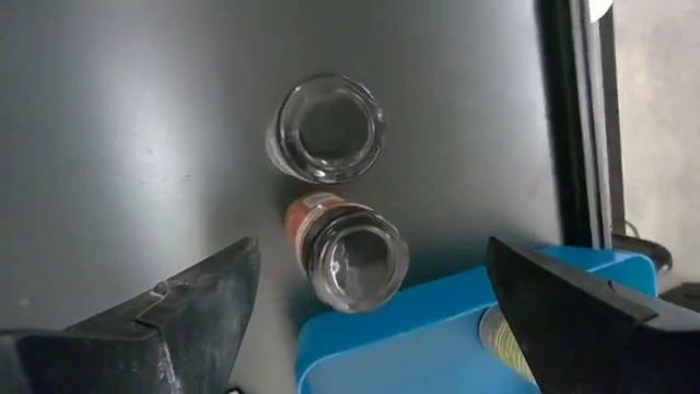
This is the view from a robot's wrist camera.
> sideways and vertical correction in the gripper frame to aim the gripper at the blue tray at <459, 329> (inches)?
right: 3.1 in, then down: 5.7 in
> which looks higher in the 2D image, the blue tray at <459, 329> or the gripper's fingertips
the gripper's fingertips
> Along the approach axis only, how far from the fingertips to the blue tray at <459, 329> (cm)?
13.3 cm
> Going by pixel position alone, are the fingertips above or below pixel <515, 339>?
above
